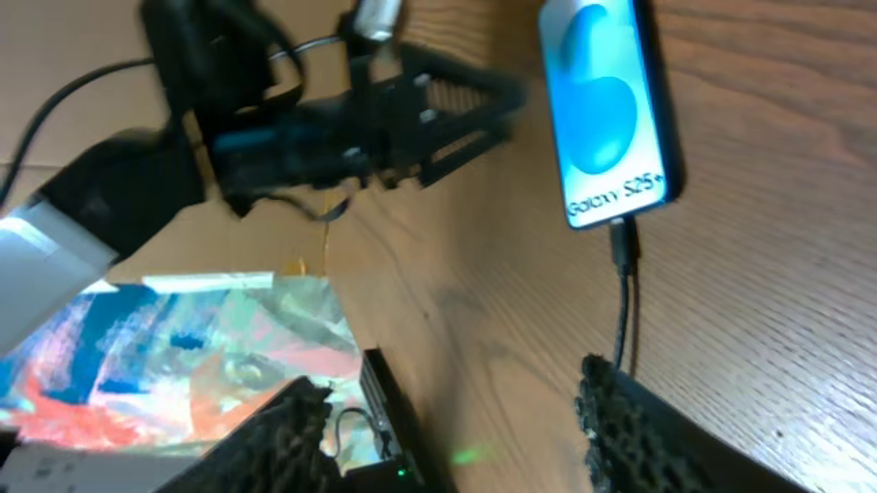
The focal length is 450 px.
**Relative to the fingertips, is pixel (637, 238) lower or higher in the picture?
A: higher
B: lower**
A

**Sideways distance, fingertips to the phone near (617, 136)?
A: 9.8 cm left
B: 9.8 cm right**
B

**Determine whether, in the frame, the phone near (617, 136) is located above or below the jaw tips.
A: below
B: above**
B

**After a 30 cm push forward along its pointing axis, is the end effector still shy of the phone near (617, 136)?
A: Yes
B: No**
B

